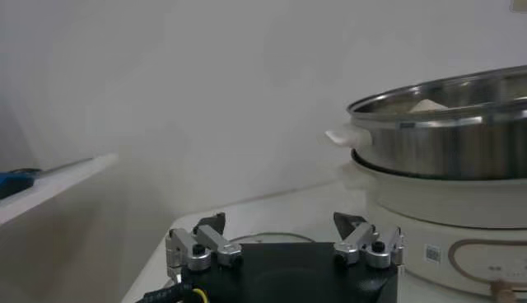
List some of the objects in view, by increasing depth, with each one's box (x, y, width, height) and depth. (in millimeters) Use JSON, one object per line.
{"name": "stainless steel steamer pot", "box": [345, 66, 182, 114], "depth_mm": 243}
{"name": "white electric cooker", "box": [341, 161, 186, 137], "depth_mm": 279}
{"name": "blue and black object", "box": [0, 169, 40, 30], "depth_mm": 398}

